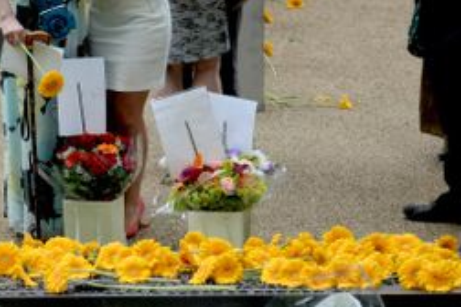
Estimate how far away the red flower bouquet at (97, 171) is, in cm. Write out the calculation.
Endpoints: (53, 165), (132, 165)
True span: about 32.2 cm
Span in pixels = 132 - 53 = 79 px
Focal length: about 3590 px
Depth = focal length * true span / span in pixels = 3590 * 32.2 / 79 = 1463.3 cm
